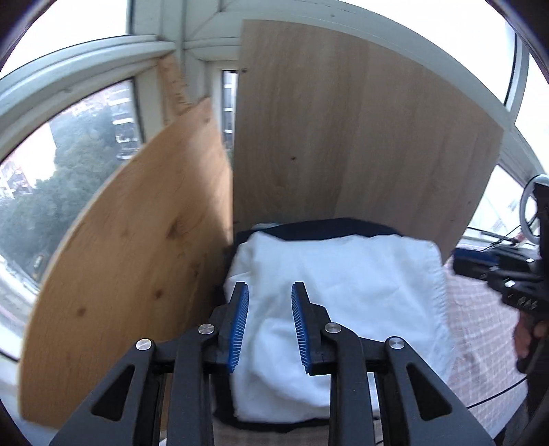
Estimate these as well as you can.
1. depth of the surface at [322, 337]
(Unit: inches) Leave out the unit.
2.8
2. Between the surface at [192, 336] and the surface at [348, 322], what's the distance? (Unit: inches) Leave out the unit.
5.6
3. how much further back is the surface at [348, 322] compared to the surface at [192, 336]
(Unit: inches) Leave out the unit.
3.8
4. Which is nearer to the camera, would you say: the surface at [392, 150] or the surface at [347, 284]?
surface at [347, 284]
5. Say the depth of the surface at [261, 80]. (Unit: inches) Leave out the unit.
8.0
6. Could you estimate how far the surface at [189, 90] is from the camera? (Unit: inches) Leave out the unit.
9.5
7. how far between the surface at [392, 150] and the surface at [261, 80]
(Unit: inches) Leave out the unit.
7.7
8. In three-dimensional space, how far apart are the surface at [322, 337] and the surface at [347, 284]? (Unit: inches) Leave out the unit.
5.0
